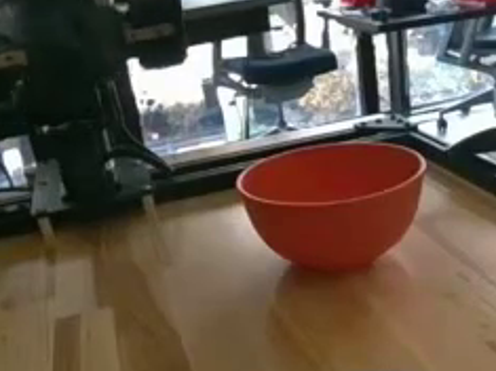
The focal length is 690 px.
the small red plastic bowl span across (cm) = 12.9
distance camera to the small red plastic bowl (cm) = 49.2
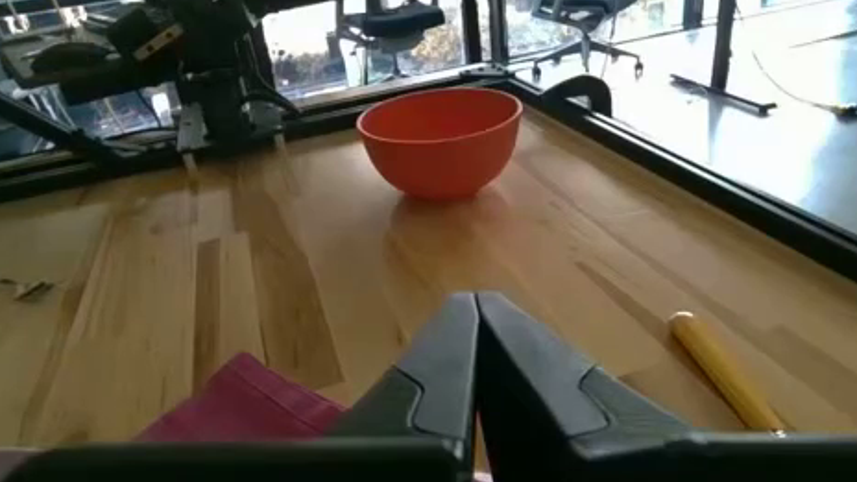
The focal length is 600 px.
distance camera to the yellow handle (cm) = 34.0
